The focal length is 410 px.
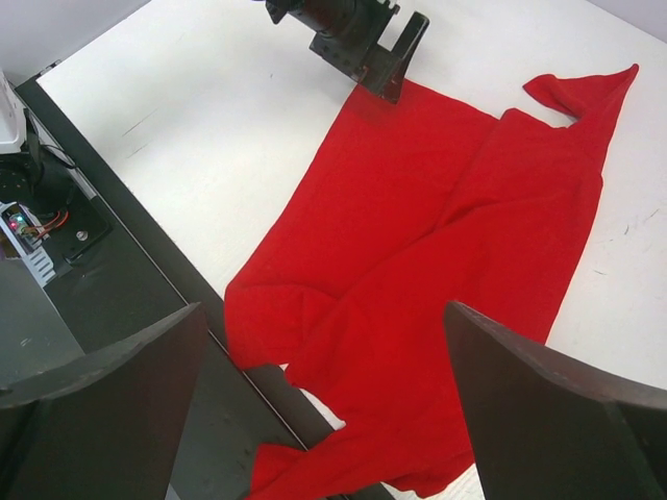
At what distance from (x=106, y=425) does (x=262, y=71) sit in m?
0.625

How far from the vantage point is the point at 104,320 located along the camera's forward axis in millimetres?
503

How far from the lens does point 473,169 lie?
1.729 feet

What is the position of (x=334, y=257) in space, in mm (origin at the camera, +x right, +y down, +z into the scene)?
(-1, 3, 507)

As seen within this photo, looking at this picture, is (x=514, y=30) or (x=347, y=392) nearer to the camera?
(x=347, y=392)

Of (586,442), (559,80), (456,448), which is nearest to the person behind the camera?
(586,442)

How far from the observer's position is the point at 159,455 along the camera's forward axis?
0.109m

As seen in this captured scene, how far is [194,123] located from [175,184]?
10.4 centimetres

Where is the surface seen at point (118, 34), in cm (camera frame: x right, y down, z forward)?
(-36.8, -37.6, 68.5)

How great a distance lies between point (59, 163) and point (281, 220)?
325 millimetres

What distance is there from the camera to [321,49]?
1.651 ft

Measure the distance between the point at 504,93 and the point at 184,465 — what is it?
0.617 m

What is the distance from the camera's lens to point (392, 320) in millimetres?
469

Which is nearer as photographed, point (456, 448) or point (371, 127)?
point (456, 448)

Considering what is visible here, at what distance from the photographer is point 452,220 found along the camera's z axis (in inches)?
19.94

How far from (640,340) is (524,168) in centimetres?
23.8

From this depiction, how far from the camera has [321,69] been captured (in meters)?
0.609

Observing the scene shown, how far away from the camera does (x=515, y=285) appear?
0.471 m

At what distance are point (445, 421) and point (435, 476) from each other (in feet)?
0.180

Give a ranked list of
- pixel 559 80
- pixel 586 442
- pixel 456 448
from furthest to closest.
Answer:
1. pixel 559 80
2. pixel 456 448
3. pixel 586 442

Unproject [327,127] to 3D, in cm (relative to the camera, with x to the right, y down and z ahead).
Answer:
(-0.9, -18.1, 57.3)

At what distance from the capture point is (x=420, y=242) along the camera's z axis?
0.497 metres
